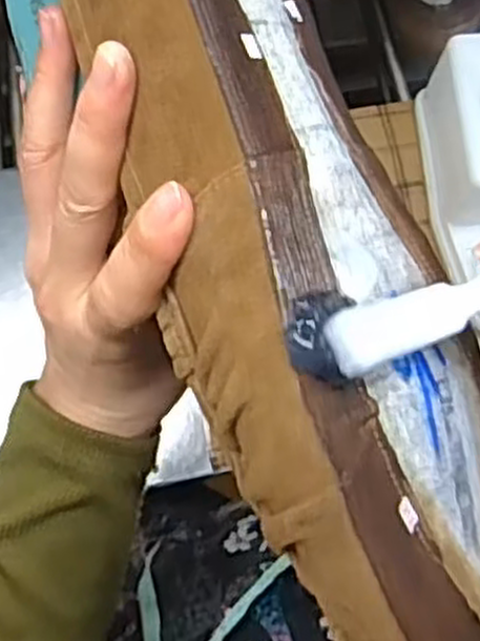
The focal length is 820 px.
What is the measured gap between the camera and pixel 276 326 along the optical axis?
7.58 inches

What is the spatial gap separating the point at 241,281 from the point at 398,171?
428 millimetres

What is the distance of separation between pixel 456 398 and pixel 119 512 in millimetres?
139

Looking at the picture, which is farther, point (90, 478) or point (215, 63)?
point (90, 478)

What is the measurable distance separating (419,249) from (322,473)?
8.4 cm

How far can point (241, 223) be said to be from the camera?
0.20 metres

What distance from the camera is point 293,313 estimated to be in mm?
192

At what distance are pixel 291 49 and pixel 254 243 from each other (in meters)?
0.07

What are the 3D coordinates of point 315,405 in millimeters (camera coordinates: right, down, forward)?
(18, 18, 193)

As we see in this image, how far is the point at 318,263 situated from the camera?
20.1 centimetres

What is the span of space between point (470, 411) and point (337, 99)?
0.332ft

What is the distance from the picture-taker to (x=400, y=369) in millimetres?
222

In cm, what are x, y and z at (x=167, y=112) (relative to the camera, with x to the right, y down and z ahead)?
(-1.9, -5.4, 20.6)

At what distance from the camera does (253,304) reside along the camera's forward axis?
19.5 centimetres

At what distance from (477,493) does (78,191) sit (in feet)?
0.47

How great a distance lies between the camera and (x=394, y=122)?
0.60 m

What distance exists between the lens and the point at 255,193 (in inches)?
7.72

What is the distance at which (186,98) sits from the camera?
20.4cm

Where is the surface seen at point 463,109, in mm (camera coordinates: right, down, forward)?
(143, -134, 499)
